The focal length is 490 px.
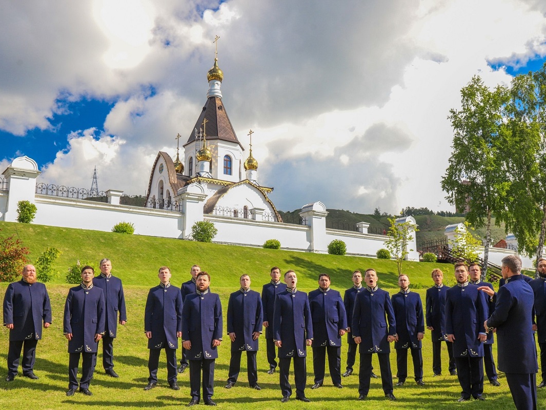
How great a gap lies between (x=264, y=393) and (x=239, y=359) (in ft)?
2.96

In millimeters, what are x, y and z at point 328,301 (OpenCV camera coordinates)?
(1050, 1821, 9229)

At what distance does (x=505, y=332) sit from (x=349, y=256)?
959 inches

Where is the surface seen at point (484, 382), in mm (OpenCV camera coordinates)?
(3881, 3251, 8966)

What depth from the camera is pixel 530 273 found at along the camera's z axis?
3508 centimetres

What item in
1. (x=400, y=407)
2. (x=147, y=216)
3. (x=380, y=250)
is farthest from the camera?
(x=380, y=250)

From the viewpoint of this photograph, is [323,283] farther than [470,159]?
No

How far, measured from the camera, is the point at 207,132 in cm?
4699

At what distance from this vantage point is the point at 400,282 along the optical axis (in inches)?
376

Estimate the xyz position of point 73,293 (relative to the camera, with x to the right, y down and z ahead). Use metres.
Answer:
(-3.45, 1.53, 8.58)

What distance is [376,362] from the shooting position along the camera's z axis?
11987mm

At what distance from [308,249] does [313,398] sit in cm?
2305

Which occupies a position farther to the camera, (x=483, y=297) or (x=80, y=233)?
(x=80, y=233)

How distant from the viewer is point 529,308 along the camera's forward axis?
19.7ft

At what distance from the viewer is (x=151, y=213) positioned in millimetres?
26175

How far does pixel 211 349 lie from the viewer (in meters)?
7.72

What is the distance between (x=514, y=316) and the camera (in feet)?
19.7

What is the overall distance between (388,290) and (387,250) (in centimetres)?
1248

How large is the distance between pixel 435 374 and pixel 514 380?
13.9 ft

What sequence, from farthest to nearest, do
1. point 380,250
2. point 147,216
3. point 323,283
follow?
point 380,250
point 147,216
point 323,283

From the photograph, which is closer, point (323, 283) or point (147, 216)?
point (323, 283)

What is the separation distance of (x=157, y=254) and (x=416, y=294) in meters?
14.8

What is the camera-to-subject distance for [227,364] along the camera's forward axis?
10.7 m
